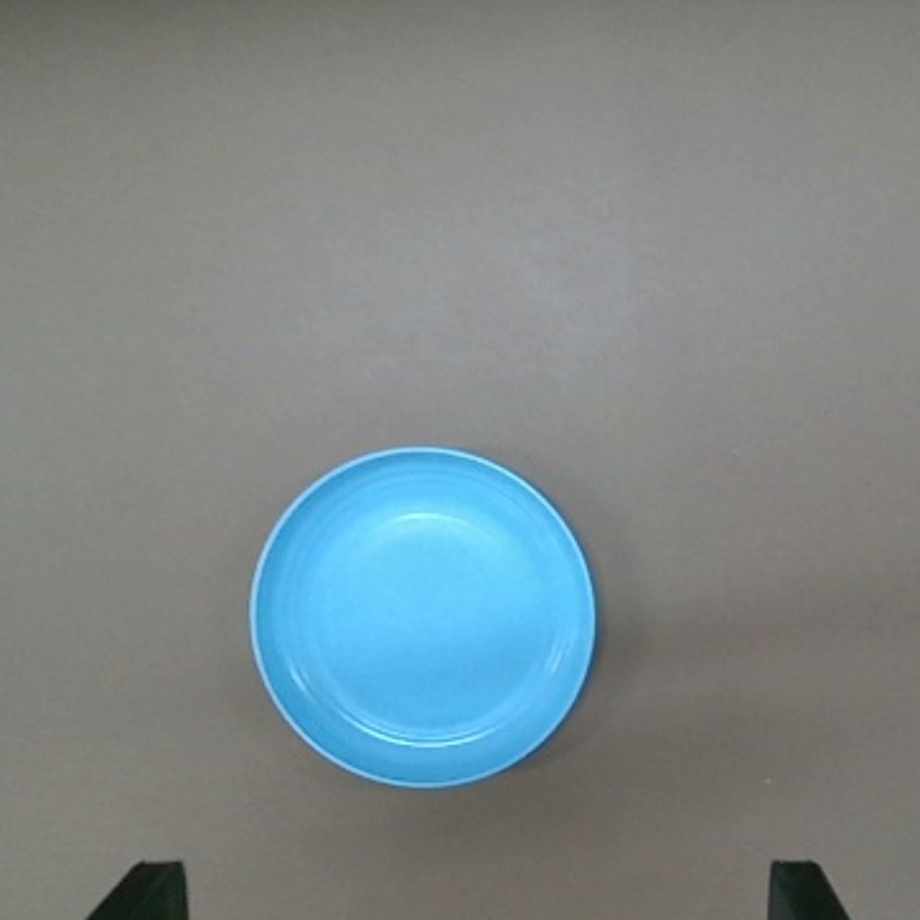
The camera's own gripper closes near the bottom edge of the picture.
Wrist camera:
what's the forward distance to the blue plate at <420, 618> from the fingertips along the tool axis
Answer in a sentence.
The along-axis distance from the fingertips to the blue plate at <420, 618> works out to 41.7 cm.
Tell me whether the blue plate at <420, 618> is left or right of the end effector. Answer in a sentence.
Compared with the jaws, the blue plate at <420, 618> is off to the left.
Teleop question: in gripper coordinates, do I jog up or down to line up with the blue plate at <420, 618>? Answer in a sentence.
In the tool frame, pointing straight at the blue plate at <420, 618> requires the gripper to move down.
